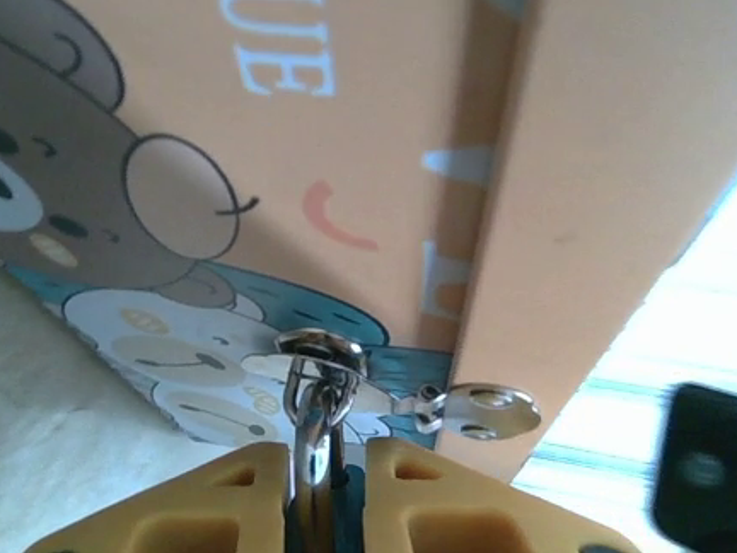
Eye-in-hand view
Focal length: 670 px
1. Estimate depth: pixel [260, 221]. Give it in mm. Leave out the unit.
60
2. Estimate depth: pixel [446, 376]. Give it in mm. Leave out the unit.
84
3. Estimate depth: pixel [132, 512]. Give it in mm. Leave out the unit.
72
4. Estimate depth: pixel [200, 390]. Give it in mm. Leave out the unit.
111
5. Estimate depth: pixel [239, 524]. Give it in mm. Leave out the unit.
71
6. Estimate depth: pixel [253, 326]. Give it in mm. Leave out the unit.
82
